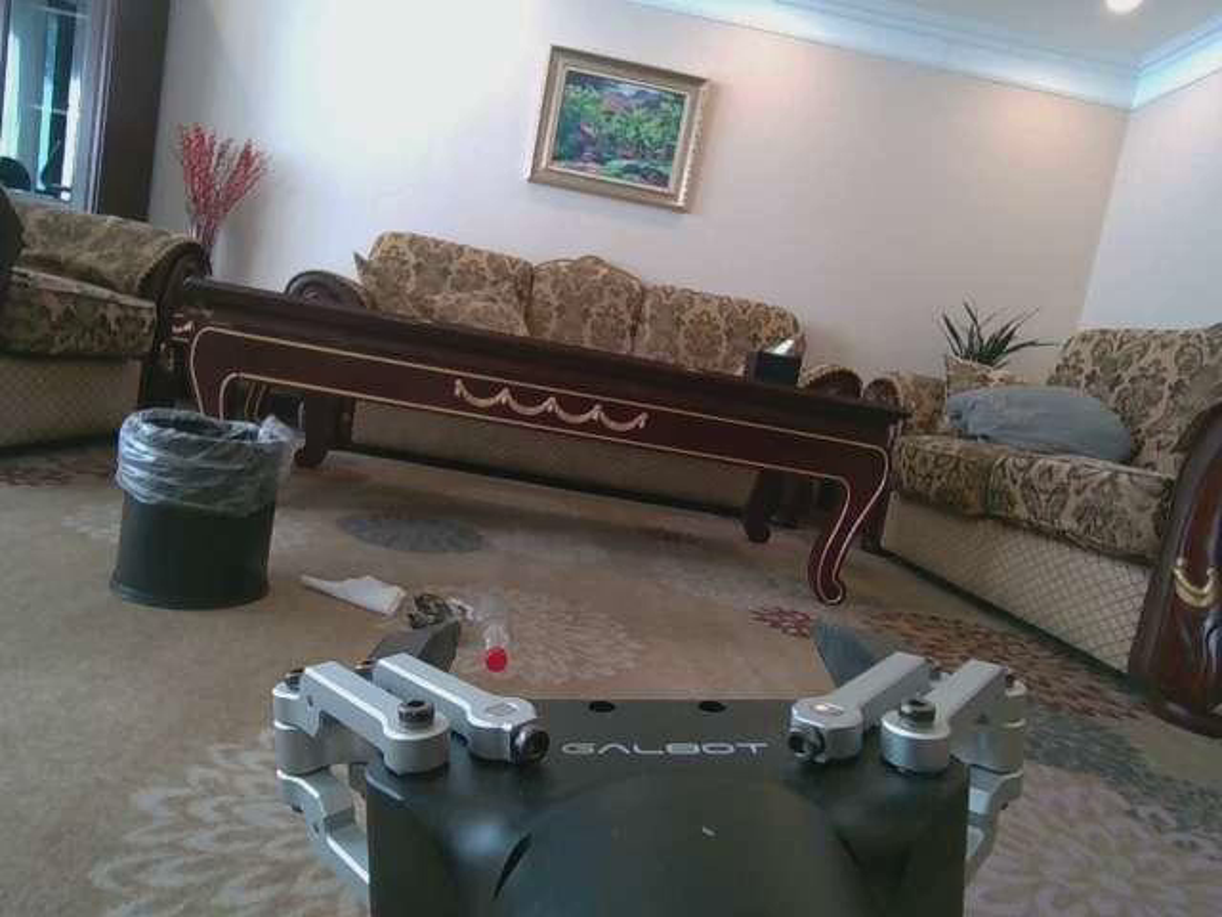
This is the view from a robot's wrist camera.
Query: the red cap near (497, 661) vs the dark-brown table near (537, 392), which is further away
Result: the dark-brown table
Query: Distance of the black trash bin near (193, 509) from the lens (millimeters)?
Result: around 1084 millimeters
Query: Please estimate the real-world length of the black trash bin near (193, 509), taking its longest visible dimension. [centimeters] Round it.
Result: around 31 centimeters
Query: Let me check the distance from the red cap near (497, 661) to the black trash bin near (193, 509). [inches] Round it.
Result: around 20 inches
